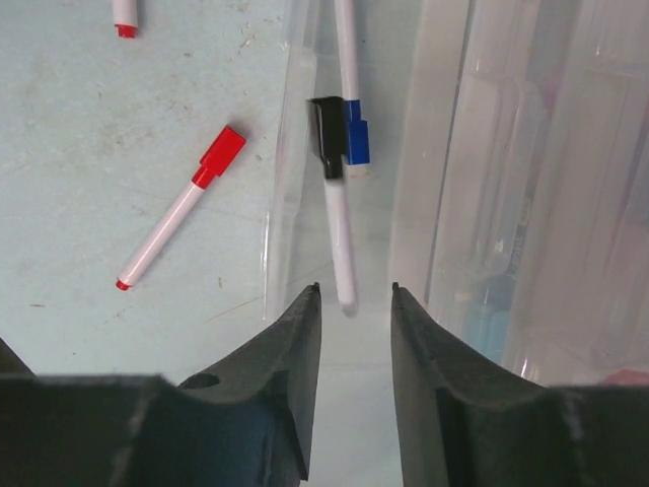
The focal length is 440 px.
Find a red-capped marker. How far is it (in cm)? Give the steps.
Location: (226, 146)
Endpoints: (118, 288), (236, 133)
Size in pixels = √((236 − 118)² + (288 − 133)²) = 195 px
Physical size ≈ 10.5 cm
Distance = focal length × physical size ÷ size in pixels = 440 × 10.5 ÷ 195 = 23.7 cm
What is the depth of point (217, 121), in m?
0.229
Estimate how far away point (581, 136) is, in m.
0.129
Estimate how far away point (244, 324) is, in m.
0.268
